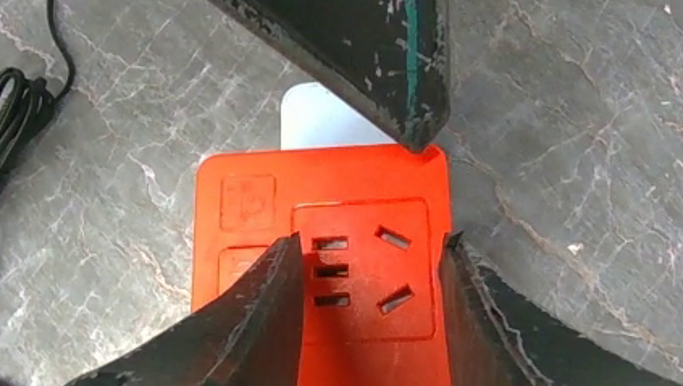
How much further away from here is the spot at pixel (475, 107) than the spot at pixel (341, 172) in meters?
0.090 m.
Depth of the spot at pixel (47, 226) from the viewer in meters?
0.266 m.
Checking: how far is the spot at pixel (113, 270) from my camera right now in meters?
0.258 m.
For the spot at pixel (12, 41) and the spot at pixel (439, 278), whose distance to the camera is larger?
The spot at pixel (12, 41).
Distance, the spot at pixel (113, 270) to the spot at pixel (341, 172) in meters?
0.132 m.
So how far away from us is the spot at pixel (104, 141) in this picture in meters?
0.270 m.
